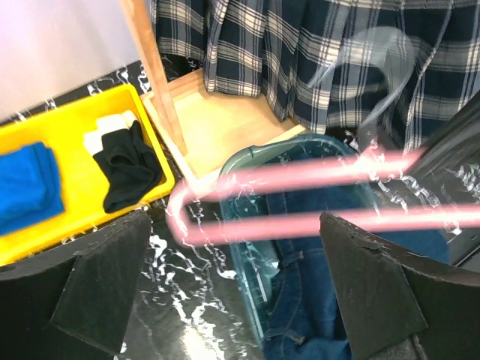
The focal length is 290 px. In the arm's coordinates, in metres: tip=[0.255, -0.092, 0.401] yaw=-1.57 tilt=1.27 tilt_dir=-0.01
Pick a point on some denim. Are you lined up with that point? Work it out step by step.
Denim: pixel (305, 330)
Where the gripper would land if lowered vertically: (232, 282)
Error right in the image ~ 0.099 m
Error up in the image ~ -0.068 m
Image right, in the arm's axes = (cos(yaw), sin(yaw)) = (cos(-1.57), sin(-1.57)) = (0.001, -1.000)
Image up, in the arm's axes = (-sin(yaw), cos(yaw)) = (1.000, 0.001)
Move = error right * image right + error up * image up = 0.099 * (0.001, -1.000) + (-0.068) * (1.000, 0.001) = (-0.068, -0.099) m
Target = tip + move = (0.255, -0.092) + (-0.068, -0.099) = (0.187, -0.191) m
Length of the move = sqrt((-0.068)**2 + (-0.099)**2) = 0.120 m
Lined up (within 0.02 m)? 0.120 >= 0.02, so no
